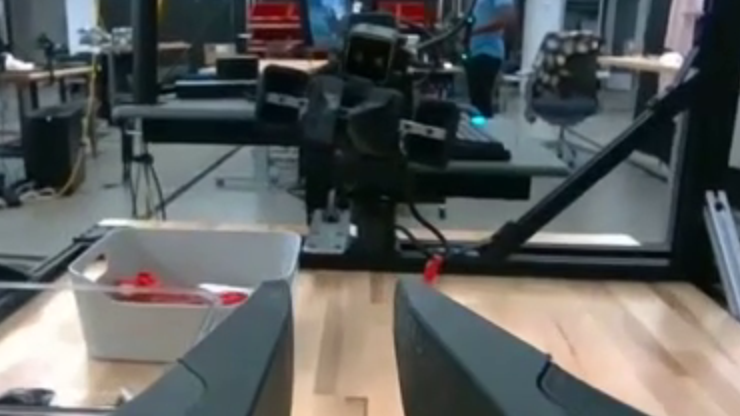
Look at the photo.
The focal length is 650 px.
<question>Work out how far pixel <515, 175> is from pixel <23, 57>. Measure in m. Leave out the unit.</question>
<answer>4.669</answer>
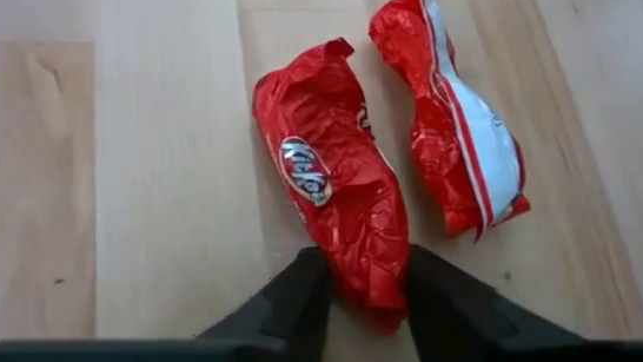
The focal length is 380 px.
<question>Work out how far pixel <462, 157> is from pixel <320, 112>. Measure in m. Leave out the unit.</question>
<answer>0.039</answer>
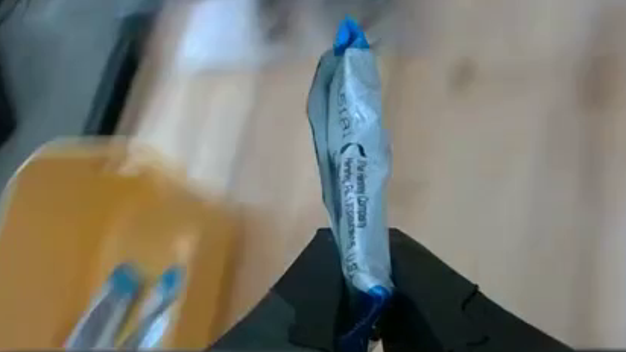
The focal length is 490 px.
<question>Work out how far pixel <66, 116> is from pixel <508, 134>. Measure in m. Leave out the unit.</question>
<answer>2.003</answer>
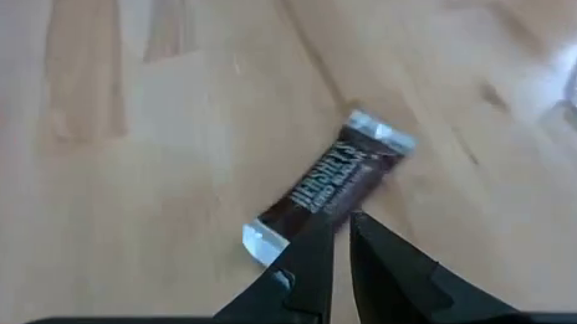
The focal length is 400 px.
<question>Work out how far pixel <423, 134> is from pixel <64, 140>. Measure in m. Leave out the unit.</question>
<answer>0.166</answer>
